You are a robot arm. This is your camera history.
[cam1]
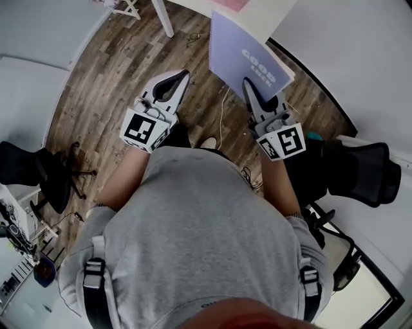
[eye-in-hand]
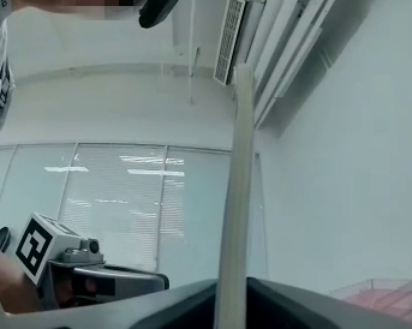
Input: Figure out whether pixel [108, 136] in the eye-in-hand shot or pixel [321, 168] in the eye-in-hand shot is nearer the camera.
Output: pixel [321, 168] in the eye-in-hand shot
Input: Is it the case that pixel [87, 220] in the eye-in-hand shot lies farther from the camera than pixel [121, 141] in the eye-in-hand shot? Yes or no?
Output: no
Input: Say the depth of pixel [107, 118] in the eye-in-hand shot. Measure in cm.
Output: 223
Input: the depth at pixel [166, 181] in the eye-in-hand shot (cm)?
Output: 190
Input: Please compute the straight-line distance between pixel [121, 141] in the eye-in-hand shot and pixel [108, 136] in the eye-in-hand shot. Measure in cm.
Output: 23
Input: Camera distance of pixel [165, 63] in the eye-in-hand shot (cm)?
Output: 228
